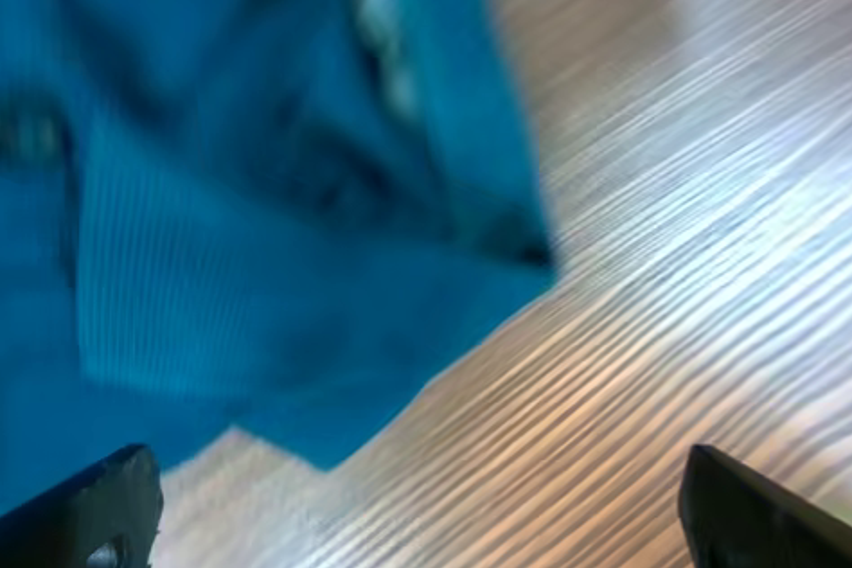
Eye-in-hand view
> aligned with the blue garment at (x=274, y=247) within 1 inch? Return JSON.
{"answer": false}
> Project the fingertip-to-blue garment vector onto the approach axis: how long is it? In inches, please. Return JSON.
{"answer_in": 4.0}
